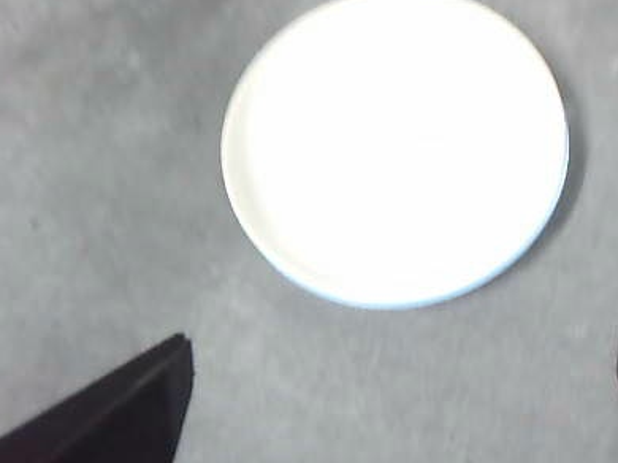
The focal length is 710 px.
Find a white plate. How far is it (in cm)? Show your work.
Location: (395, 138)
Opposite edges: (222, 148), (566, 148)
Apparent size = 566 - 222 = 344 px
Real size ≈ 21.0 cm
Distance from the camera = focal length * real size / apparent size = 710 * 21.0 / 344 = 43.3 cm
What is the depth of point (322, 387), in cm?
38.7
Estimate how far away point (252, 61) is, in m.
0.499
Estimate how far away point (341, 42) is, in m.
0.479
